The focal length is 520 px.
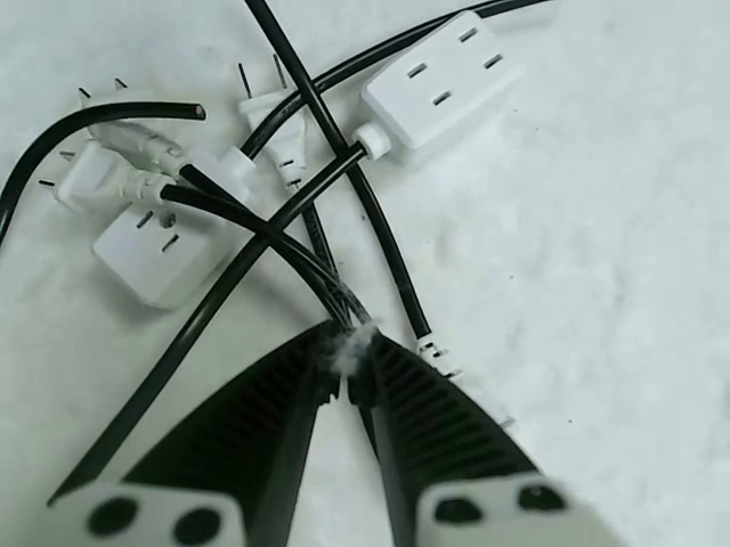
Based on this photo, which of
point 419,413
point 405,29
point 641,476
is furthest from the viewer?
point 405,29

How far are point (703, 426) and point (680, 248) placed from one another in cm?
5.7

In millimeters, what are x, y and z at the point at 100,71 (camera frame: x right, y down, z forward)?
(-100, -76, 202)

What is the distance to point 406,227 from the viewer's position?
0.181m

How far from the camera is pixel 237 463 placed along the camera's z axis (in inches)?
3.38

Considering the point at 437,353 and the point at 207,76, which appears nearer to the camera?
the point at 437,353

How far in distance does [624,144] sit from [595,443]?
101 millimetres

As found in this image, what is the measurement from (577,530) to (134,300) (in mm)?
159

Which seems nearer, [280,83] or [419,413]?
[419,413]

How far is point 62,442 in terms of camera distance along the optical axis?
0.580 ft

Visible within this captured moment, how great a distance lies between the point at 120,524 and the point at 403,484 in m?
0.041

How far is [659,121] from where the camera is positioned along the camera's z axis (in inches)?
7.08

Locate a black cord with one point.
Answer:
(308, 266)

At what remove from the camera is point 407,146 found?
6.34 inches

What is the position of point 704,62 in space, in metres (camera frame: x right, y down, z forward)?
(0.122, -0.072, 0.182)

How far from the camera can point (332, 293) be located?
16.3 cm

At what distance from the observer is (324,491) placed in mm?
168

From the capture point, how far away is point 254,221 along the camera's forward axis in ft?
0.529
